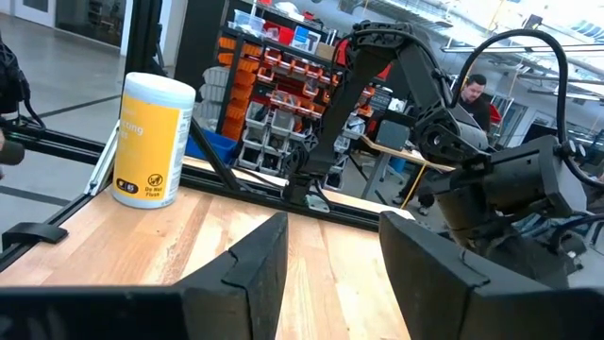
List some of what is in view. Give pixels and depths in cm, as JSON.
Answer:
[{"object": "large white-topped yellow container", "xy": [151, 142], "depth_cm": 48.2}]

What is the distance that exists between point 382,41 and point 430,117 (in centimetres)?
16.6

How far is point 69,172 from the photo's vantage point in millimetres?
2051

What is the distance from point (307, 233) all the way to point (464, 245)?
326 millimetres

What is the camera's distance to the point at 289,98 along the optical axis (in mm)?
2249

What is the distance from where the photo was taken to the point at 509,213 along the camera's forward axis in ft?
1.052

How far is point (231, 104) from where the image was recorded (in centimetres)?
258.3

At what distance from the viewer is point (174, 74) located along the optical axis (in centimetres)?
414.5

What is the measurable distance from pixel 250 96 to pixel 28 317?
2424 millimetres

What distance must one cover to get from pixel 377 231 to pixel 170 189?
464 mm

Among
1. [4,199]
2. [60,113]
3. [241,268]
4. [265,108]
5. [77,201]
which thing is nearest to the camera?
[241,268]

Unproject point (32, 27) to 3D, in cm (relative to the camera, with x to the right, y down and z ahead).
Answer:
(-492.2, -261.2, 549.9)

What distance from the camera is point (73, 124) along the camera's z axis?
2686mm

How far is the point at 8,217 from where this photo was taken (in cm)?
151.5

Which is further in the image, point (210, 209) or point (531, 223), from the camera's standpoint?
point (210, 209)

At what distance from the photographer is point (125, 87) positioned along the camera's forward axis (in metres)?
0.467

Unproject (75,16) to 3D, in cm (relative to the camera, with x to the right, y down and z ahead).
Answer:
(-380.8, -259.6, 505.5)
